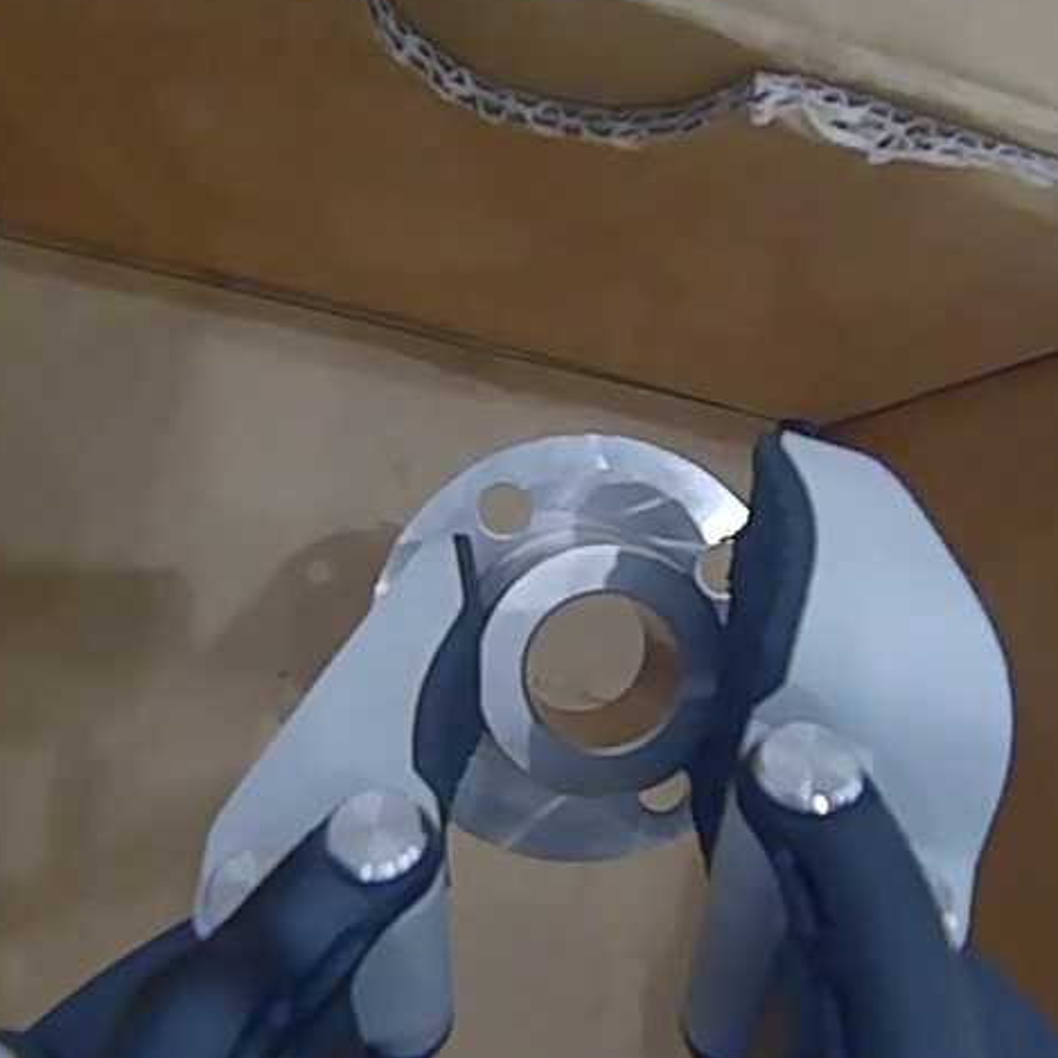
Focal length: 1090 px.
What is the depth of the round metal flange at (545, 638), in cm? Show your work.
Real span ~ 5.1 cm
Edge pixels: (508, 847), (582, 436)
Apparent span = sqrt((582 - 508)**2 + (847 - 436)**2) = 418 px
Depth = focal length * real span / apparent span = 1090 * 5.1 / 418 = 13.3 cm
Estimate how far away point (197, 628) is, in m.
0.26
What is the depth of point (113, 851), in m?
0.26
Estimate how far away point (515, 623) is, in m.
0.13
